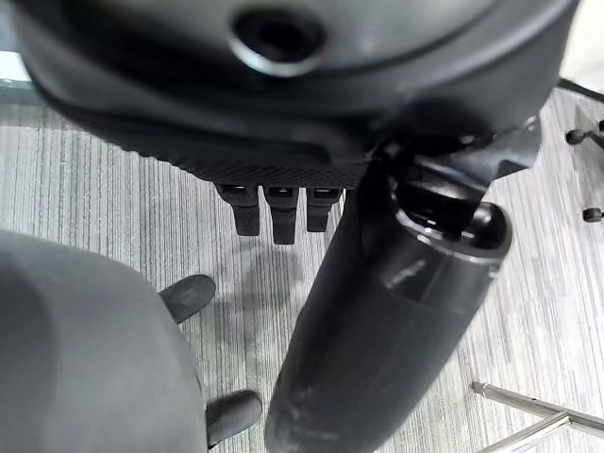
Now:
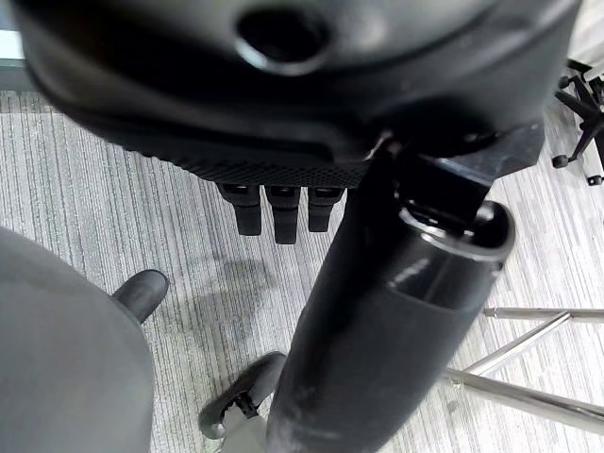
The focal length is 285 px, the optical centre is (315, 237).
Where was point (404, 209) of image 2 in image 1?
on the gripper
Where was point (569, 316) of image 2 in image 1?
[565, 422]
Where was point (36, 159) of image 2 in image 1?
out of view
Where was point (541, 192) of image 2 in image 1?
[565, 248]
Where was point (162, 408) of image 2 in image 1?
out of view
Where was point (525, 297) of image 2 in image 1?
[527, 372]
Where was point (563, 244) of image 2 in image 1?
[586, 312]
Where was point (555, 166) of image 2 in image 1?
[587, 219]
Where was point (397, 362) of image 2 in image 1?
on the gripper
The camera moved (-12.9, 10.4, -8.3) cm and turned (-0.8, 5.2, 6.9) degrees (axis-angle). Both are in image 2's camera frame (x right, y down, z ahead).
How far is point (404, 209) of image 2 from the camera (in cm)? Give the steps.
In image 1: it moves with the camera, so can't triangulate
Depth by eye ≈ 6.1 cm
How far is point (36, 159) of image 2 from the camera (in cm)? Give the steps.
In image 1: out of view, so can't triangulate
Depth by eye ≈ 51.1 cm
